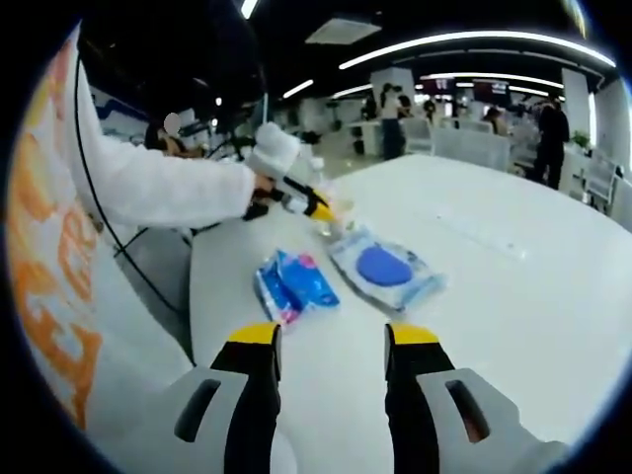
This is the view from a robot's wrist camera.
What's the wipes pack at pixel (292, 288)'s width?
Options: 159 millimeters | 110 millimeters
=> 110 millimeters
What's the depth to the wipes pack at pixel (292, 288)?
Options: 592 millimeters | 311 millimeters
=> 311 millimeters
